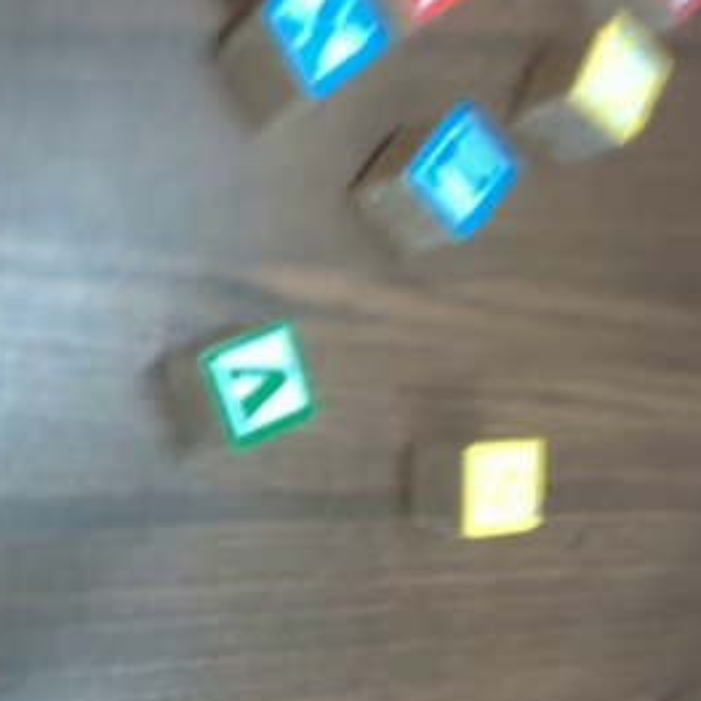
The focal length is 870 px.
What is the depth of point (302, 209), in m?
0.274
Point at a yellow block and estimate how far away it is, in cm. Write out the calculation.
Pixel: (499, 465)
Edges: (503, 441), (503, 534)
Size in the image = 534 - 441 = 93 px
Physical size ≈ 3.0 cm
Distance from the camera = focal length * physical size / size in the image = 870 * 3.0 / 93 = 28.1 cm
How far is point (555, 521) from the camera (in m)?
0.327
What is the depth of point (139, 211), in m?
0.254
